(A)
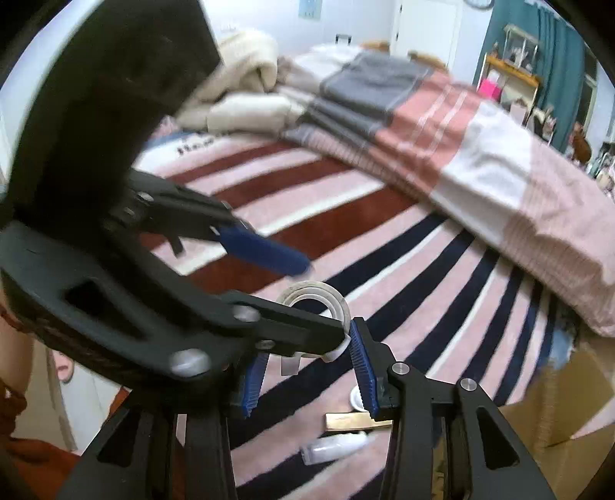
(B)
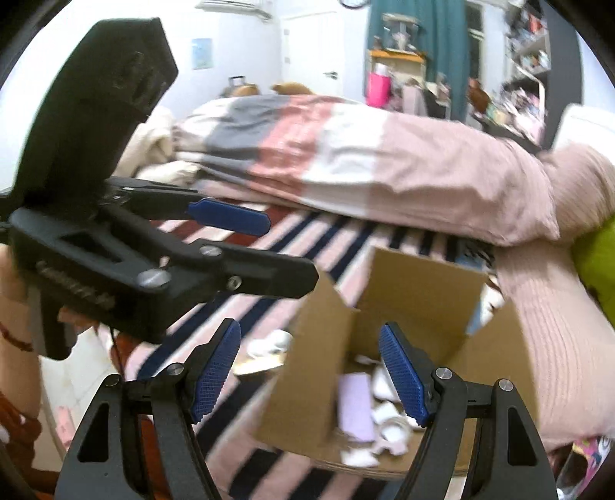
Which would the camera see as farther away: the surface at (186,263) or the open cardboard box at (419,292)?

The open cardboard box at (419,292)

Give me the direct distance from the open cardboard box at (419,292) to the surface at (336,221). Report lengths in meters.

0.378 meters

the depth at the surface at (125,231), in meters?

0.072 meters

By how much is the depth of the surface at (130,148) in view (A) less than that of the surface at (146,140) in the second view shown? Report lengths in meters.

0.501 meters

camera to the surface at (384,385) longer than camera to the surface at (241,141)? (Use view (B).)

No

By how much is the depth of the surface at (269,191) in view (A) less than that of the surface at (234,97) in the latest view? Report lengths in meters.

0.265 meters

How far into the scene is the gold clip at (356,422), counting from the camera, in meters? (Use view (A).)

0.183 meters

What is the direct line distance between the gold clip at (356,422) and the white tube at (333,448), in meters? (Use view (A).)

0.034 meters

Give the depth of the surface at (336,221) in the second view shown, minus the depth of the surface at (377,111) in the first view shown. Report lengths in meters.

0.147 meters

